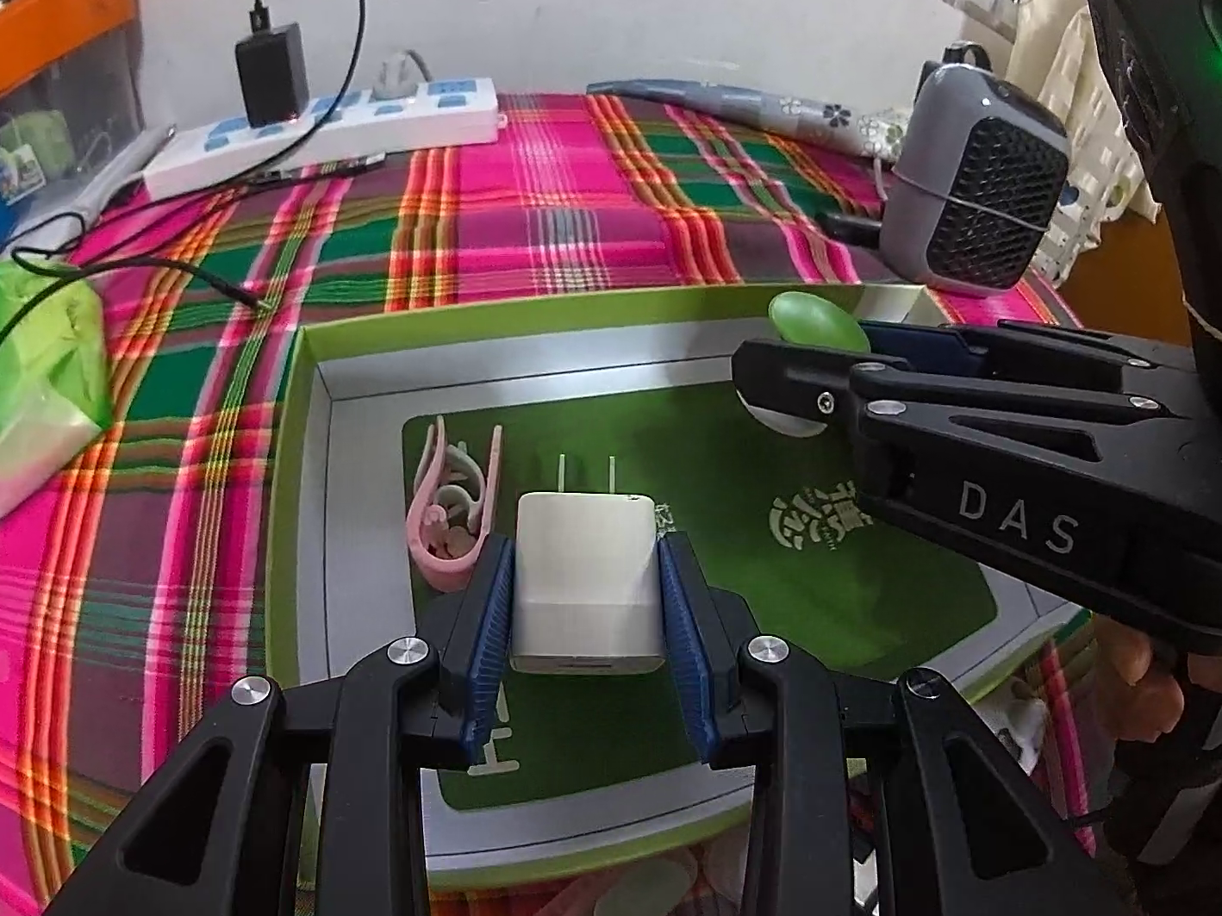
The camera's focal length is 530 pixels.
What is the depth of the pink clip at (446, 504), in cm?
13.6
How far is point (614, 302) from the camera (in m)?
0.163
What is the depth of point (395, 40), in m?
0.411
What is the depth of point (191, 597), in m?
0.121
